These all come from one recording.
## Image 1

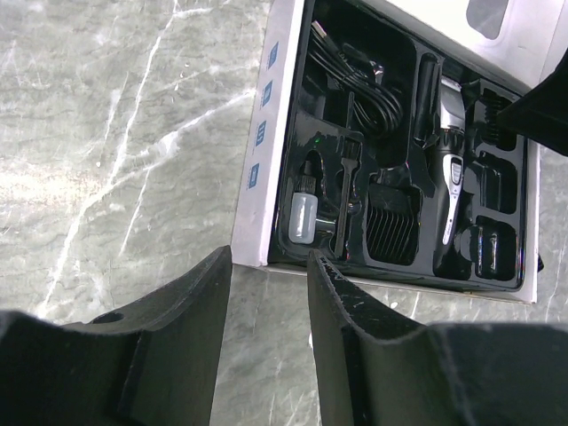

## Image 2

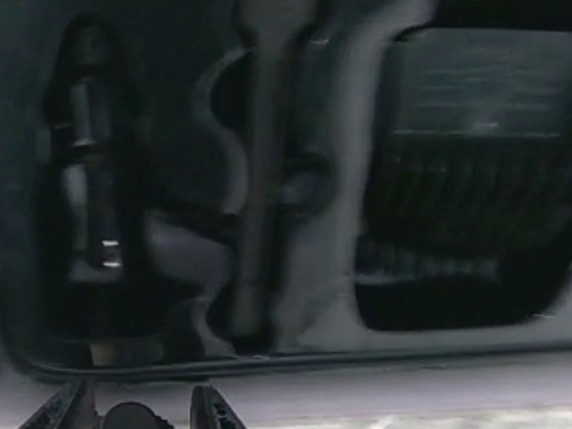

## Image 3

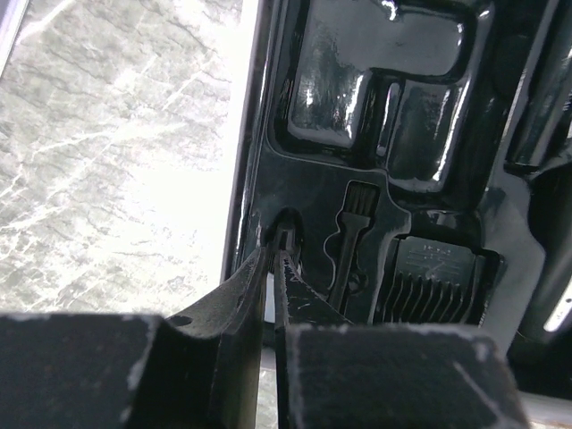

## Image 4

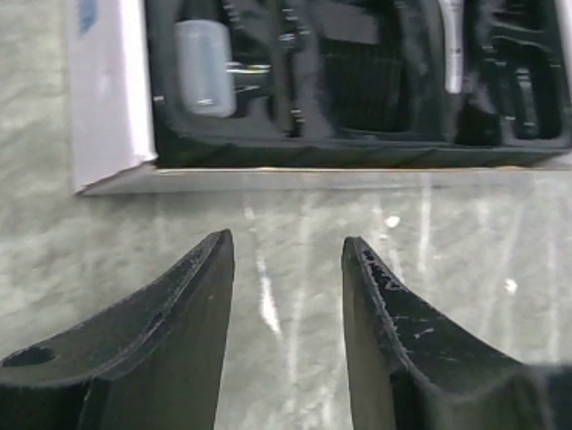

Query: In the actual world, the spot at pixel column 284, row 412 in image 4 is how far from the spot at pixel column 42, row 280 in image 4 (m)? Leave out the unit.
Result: 0.115
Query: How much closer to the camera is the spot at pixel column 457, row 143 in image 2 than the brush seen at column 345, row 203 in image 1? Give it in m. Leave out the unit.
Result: 0.087
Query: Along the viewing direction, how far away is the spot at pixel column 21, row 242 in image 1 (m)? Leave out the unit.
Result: 0.198
